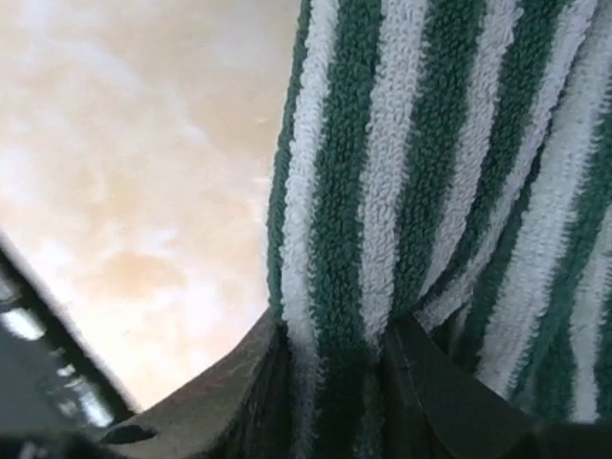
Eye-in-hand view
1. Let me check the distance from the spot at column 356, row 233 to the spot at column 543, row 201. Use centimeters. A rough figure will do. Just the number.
4
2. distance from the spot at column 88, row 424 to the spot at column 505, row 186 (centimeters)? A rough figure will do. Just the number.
15
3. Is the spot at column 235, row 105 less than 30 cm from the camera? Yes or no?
yes
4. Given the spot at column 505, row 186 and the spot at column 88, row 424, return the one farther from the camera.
spot at column 88, row 424
